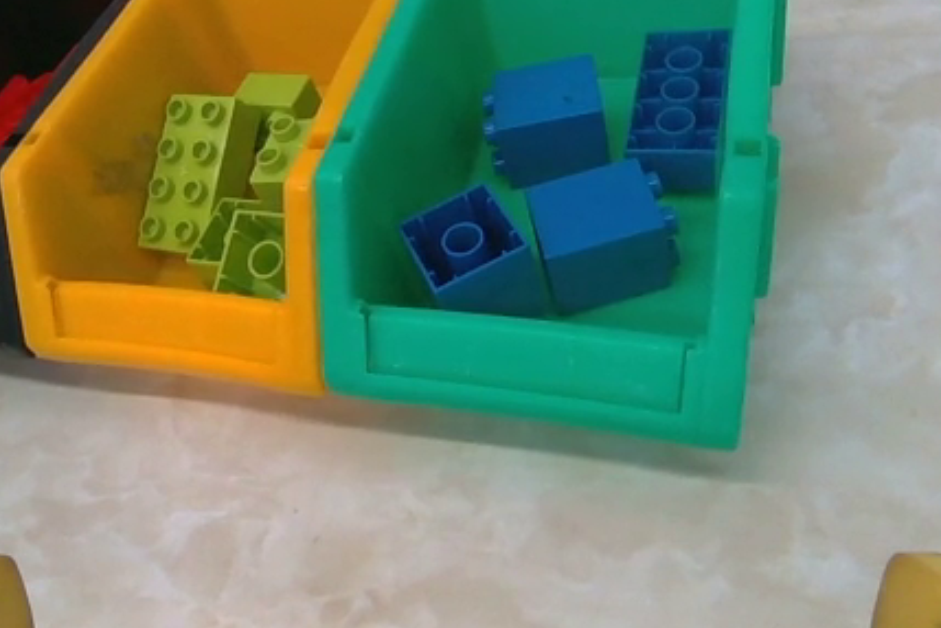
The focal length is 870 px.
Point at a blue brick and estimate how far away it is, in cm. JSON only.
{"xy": [678, 104], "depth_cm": 30.3}
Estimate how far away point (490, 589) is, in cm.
24.3
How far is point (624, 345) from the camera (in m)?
0.229
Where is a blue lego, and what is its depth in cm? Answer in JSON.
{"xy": [606, 231], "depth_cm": 26.6}
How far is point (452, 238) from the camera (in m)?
0.269
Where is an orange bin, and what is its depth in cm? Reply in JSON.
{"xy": [235, 5], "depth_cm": 37.3}
